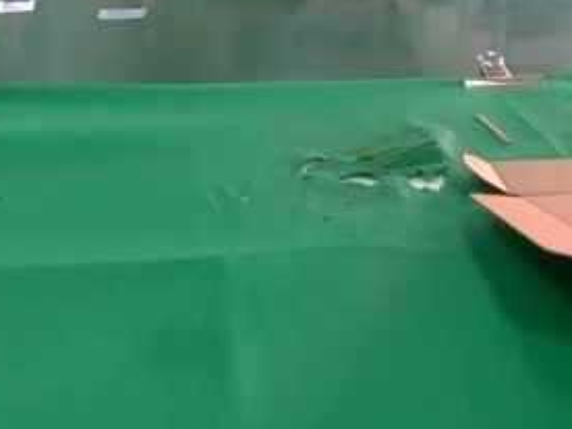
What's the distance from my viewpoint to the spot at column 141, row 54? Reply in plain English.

2.82m.

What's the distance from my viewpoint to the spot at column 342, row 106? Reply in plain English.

0.73m.

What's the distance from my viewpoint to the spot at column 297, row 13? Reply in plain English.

3.18m.

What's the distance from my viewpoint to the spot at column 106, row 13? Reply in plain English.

3.15m.

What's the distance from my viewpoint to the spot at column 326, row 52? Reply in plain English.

2.84m.

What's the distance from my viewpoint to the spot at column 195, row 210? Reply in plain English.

0.57m.

